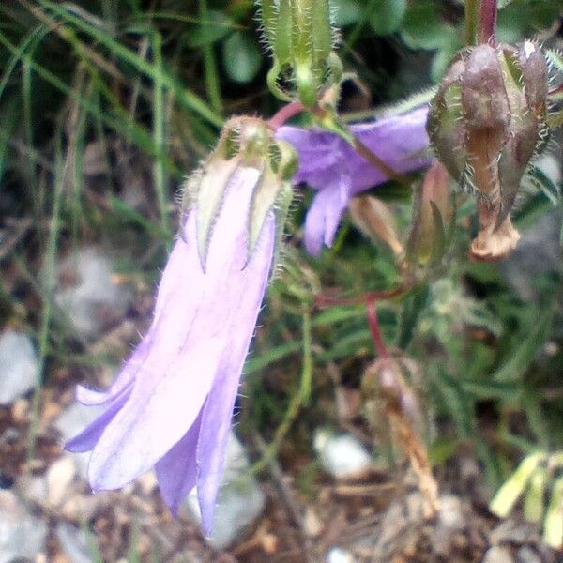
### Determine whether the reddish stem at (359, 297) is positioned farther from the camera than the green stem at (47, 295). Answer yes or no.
no

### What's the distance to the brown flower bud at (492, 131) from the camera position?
104 mm

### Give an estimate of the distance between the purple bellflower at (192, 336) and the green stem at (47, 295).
63 mm

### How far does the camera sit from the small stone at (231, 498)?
169 mm

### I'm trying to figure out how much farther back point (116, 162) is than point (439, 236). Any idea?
63 mm

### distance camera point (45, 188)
185 mm

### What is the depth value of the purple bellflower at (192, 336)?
113 mm

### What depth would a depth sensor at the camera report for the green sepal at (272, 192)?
113 mm

